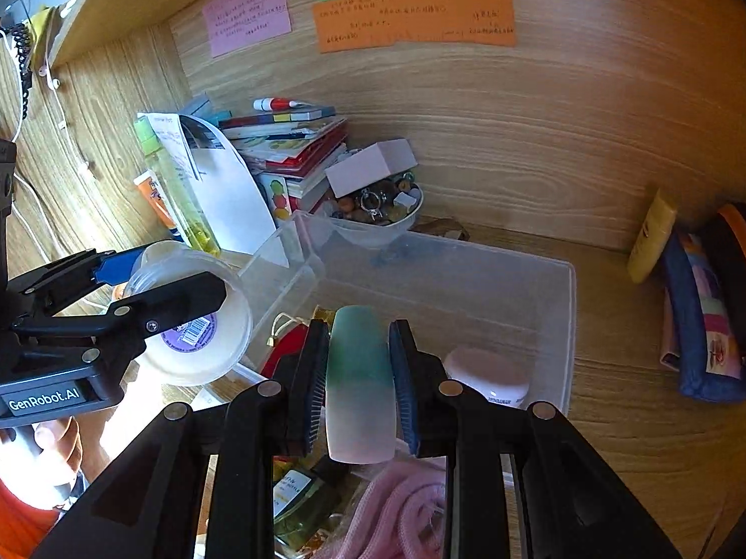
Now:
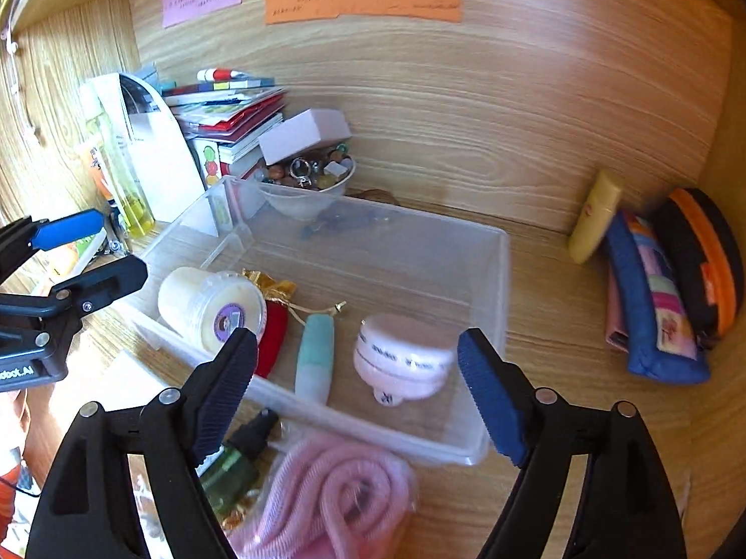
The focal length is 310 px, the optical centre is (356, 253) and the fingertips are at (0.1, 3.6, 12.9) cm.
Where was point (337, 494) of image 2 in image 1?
[414, 516]
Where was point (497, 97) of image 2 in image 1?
[554, 121]
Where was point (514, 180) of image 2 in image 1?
[573, 202]
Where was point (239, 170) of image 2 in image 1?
[308, 203]
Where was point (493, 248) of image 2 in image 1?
[559, 280]
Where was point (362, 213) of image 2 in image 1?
[432, 245]
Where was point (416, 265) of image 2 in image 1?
[485, 295]
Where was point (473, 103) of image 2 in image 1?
[531, 128]
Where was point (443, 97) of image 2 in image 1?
[502, 123]
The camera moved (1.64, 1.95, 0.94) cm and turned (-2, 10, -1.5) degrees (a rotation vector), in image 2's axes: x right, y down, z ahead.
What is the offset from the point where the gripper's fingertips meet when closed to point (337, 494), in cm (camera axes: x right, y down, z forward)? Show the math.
In image 1: (414, 516)
Lens distortion: too large to triangulate
Estimated depth ≈ 12.7 cm
Right of the camera ≈ -1.0 cm
Down from the camera ≈ 12.7 cm
From the fingertips = (right, down, depth) - fingertips = (-1.0, 12.7, 12.7) - (0.1, 3.6, 12.9) = (-1.1, 9.1, -0.2) cm
Is that point where the fingertips would close? no
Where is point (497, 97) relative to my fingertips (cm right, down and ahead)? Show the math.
In image 1: (554, 121)
Lens distortion: large, but it has little effect on this depth
With the camera's turn undone = (554, 121) rotated by (2, -10, 1.5) degrees = (490, 125)
Parallax in y = 125 - 97 = 28 px
Pixels from centre = 125 - 253 = -128 px
Depth = (focal length · move down - pixels from centre · move ahead) / parallax = (310 · 1.95 - (-128) · 0.94) / 28 = (604.5 - (-120.32)) / 28 = 724.82 / 28 = 25.9 cm
Right of the camera ≈ 14.2 cm
Down from the camera ≈ -15.7 cm
From the fingertips = (right, down, depth) - fingertips = (14.2, -15.7, 25.9) - (0.1, 3.6, 12.9) = (14.1, -19.3, 13.0) cm
Is that point where the fingertips would close? no
